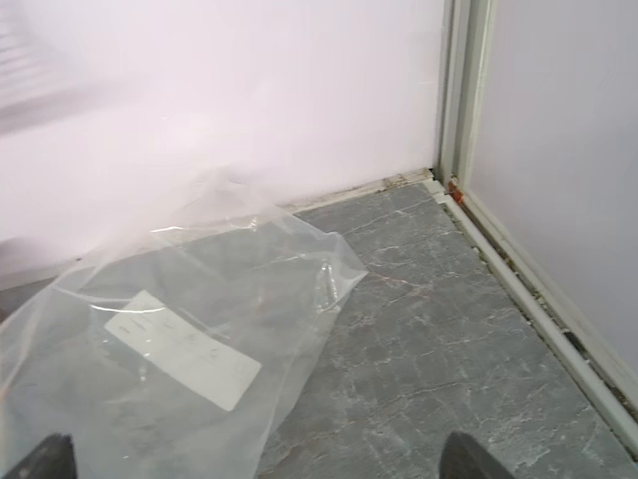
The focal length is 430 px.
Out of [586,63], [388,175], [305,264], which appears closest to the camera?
[586,63]

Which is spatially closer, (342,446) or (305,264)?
(342,446)

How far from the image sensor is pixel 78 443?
0.29m

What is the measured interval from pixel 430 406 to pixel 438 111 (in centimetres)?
29.4

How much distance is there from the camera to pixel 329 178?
20.47 inches

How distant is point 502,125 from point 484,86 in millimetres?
45

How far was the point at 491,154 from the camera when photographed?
518 millimetres

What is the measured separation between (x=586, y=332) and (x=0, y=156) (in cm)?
58.5

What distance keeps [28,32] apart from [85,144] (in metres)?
0.11

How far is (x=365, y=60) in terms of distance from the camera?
443 mm

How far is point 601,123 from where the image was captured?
15.14 inches

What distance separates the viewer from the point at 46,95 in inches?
15.20

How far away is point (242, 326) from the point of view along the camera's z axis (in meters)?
0.42

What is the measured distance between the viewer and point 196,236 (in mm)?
519

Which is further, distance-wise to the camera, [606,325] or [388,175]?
[388,175]

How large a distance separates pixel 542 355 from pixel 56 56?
19.45 inches

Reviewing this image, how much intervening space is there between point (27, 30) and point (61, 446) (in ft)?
1.30

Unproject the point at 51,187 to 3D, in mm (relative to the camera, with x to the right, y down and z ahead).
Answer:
(-308, -55, 447)

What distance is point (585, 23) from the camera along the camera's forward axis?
37.1cm

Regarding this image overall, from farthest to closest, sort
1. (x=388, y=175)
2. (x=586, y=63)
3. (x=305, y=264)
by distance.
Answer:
1. (x=388, y=175)
2. (x=305, y=264)
3. (x=586, y=63)

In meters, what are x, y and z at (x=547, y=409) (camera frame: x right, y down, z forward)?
(0.166, 0.117, 0.356)

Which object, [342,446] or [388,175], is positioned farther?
[388,175]

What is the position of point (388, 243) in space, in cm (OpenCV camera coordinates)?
(7.2, 0.3, 48.9)
